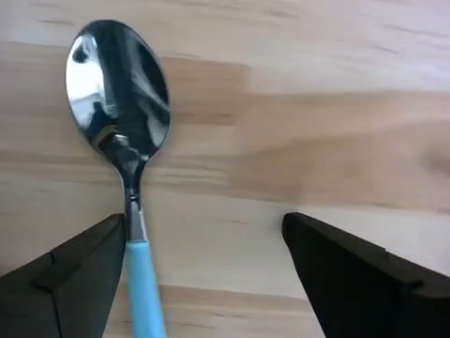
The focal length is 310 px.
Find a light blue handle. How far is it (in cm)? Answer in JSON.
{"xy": [144, 299], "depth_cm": 11.4}
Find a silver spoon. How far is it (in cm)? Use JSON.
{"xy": [117, 94], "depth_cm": 8.6}
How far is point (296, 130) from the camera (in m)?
0.093
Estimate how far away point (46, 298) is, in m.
0.056
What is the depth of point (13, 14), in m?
0.084
